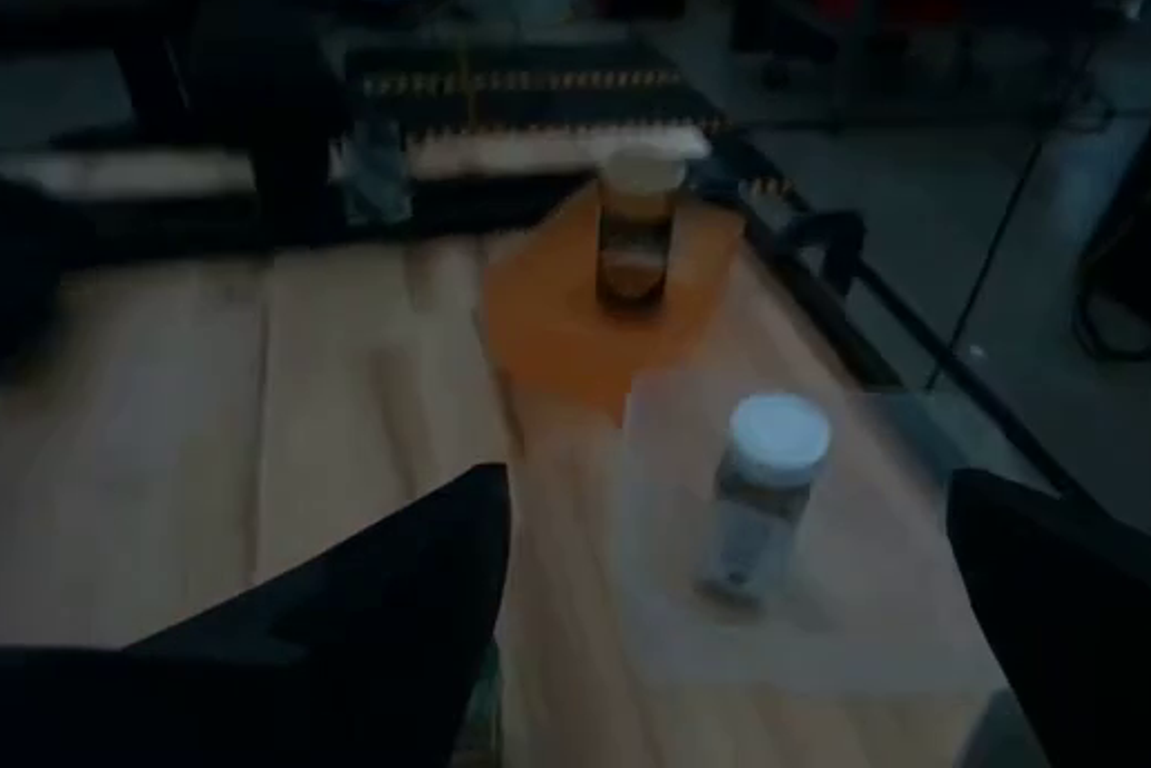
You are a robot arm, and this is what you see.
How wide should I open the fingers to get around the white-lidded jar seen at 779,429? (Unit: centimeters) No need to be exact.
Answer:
That'd be about 4 centimeters.
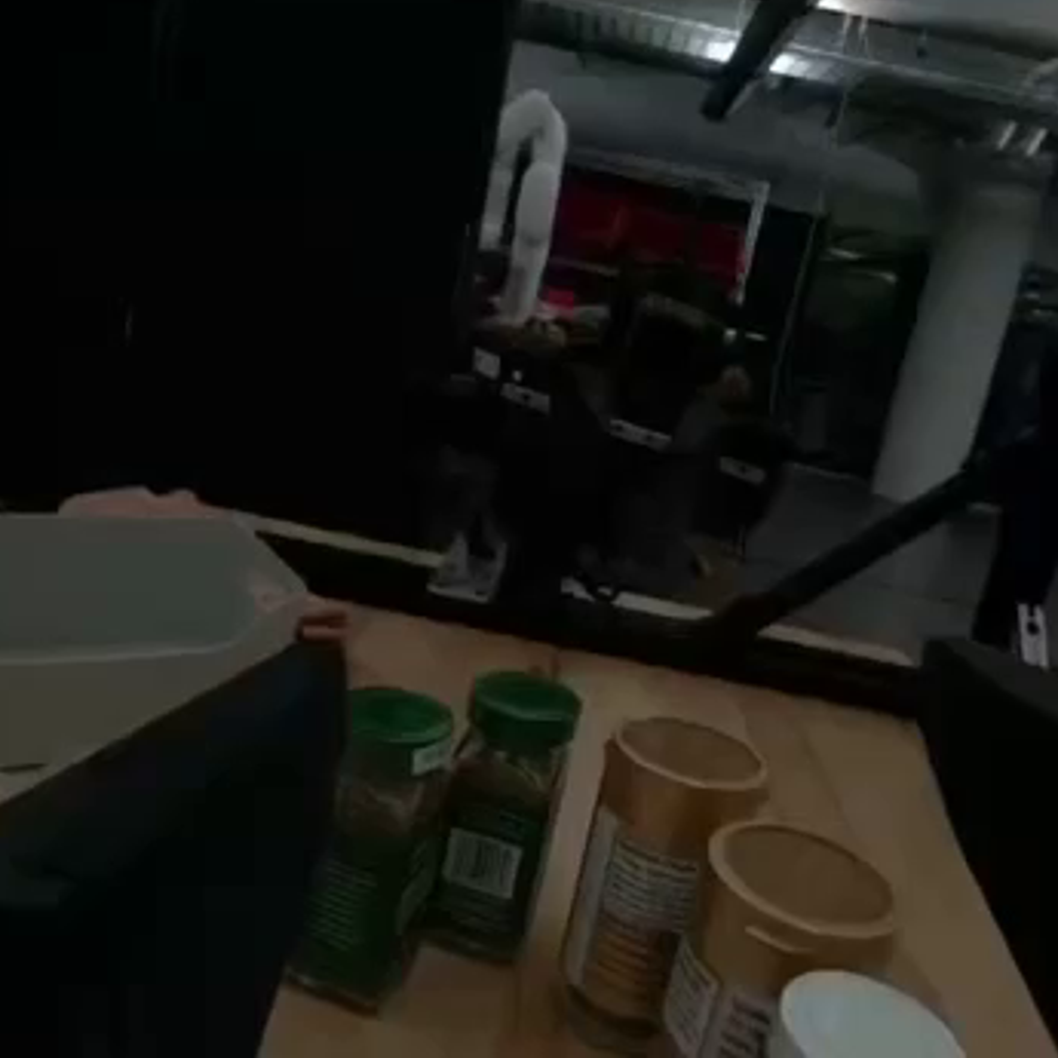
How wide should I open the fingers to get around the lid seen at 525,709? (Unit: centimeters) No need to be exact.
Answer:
That'd be about 4 centimeters.
